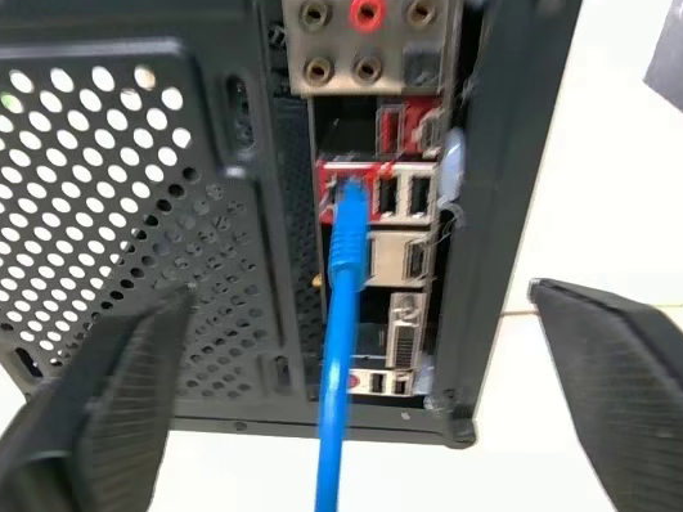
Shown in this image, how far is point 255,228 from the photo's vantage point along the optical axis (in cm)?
14.9

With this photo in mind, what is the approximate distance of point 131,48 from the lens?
113 mm

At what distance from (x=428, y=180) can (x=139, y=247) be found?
0.285ft

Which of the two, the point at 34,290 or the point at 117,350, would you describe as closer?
the point at 117,350

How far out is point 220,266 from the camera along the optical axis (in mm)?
156

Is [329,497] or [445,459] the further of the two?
[445,459]

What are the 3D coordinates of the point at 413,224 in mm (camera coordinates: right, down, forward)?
(20, -9, 144)

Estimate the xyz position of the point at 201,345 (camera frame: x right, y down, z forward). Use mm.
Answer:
(-50, 32, 181)

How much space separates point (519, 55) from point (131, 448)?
11.0cm

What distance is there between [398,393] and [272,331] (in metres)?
0.057

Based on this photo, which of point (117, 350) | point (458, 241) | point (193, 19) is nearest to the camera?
point (117, 350)

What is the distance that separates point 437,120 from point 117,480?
4.01 inches

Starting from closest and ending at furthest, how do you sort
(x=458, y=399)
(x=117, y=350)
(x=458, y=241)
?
(x=117, y=350) → (x=458, y=241) → (x=458, y=399)

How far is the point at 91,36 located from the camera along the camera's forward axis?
11.1cm

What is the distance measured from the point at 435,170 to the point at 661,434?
0.267 ft

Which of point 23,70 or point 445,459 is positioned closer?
point 23,70

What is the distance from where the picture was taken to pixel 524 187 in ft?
0.446

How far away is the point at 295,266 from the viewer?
0.524 ft

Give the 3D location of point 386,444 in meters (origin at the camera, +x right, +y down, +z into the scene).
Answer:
(0.019, 0.079, 0.213)

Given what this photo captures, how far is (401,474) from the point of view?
204mm

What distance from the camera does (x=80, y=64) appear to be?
0.114 metres

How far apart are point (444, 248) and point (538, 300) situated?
0.053 metres

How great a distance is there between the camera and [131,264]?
0.154 metres
